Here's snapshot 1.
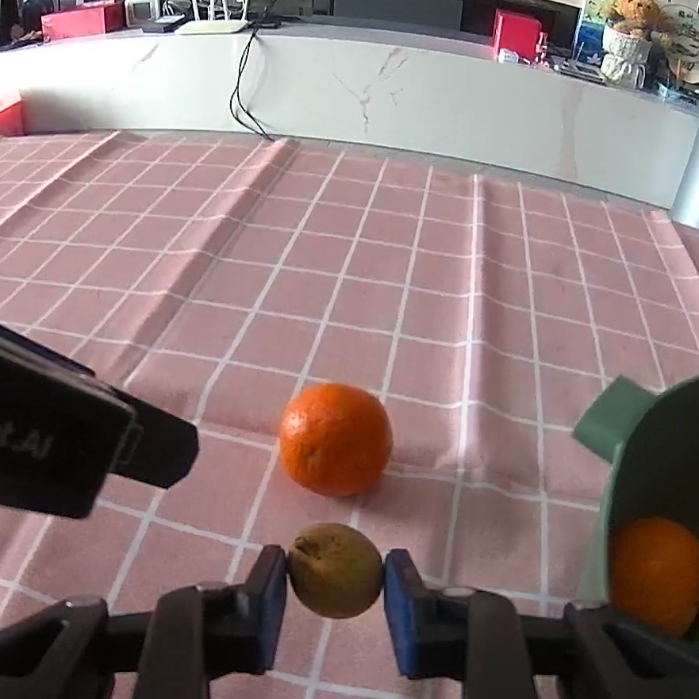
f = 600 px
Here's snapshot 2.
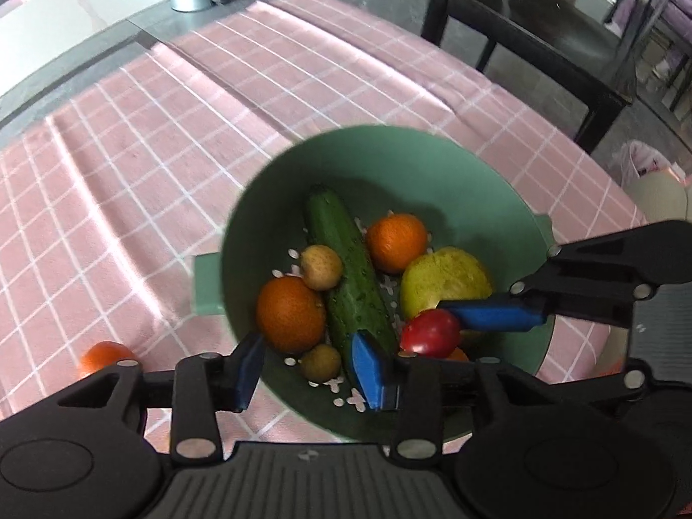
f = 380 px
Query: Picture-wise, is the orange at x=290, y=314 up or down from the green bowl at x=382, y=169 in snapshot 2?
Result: Down.
